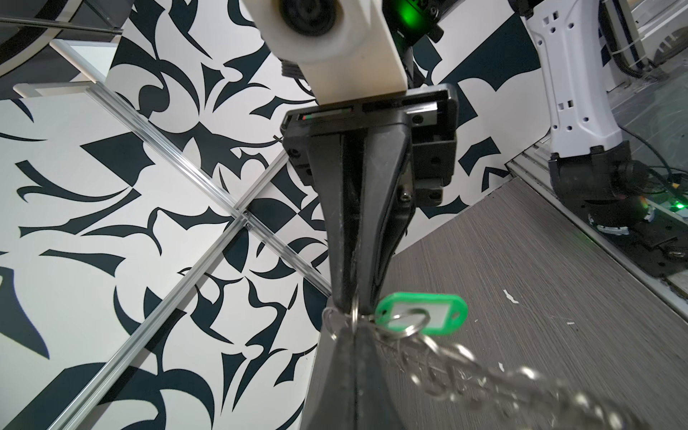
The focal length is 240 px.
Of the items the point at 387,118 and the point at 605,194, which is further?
the point at 605,194

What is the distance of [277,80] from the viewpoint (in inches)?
24.85

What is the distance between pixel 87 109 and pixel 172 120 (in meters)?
0.188

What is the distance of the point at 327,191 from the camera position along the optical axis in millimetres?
119

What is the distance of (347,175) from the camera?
129 millimetres

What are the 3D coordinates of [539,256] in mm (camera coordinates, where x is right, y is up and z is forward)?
(340, -88, 438)

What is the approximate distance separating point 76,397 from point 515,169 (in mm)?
981

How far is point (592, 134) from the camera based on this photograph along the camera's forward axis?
1.019ft

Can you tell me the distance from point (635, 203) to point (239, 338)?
2.697ft

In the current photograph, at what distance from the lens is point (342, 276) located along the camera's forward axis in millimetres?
106

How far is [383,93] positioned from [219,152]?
29.56 inches

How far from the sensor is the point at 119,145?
0.653 metres

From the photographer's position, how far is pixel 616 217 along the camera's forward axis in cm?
35.4

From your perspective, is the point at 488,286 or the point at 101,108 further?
the point at 101,108

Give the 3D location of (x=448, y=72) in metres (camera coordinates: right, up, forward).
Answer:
(0.233, 0.303, 0.586)

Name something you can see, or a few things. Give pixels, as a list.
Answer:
- key tag (422, 314)

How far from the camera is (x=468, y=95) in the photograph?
0.605 metres

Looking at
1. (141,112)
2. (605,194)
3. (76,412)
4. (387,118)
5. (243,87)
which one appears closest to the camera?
(387,118)
